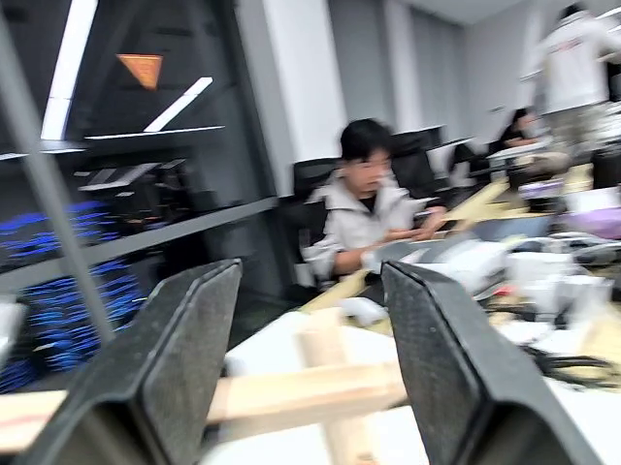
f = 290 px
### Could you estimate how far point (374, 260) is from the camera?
28.9 inches, roughly.

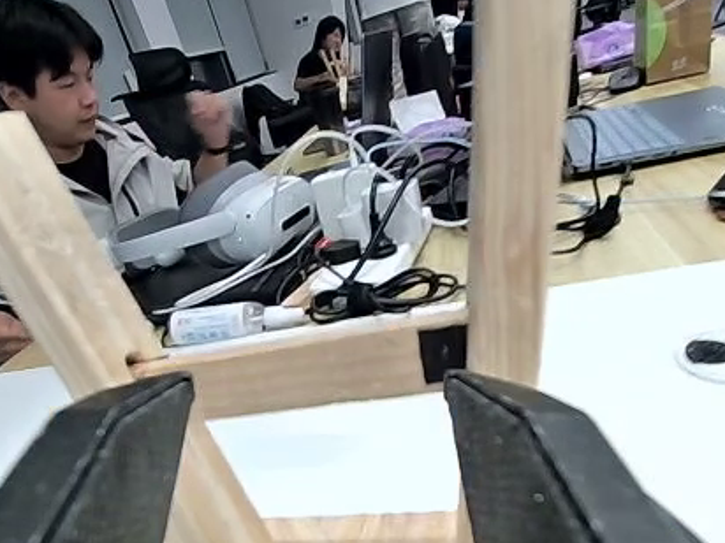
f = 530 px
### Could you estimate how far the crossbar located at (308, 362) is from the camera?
6.8 inches, roughly.

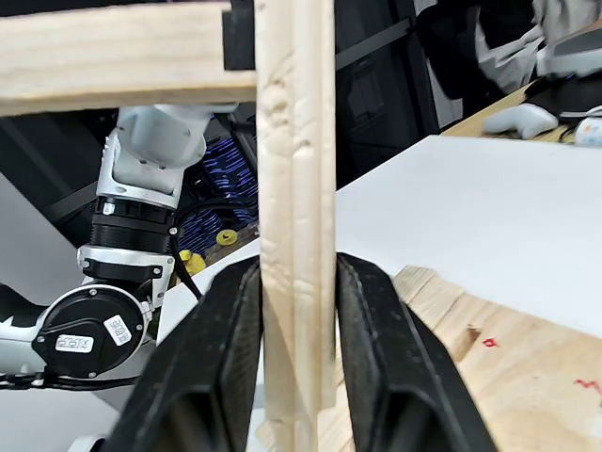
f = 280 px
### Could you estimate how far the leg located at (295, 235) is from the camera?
3.2 inches, roughly.

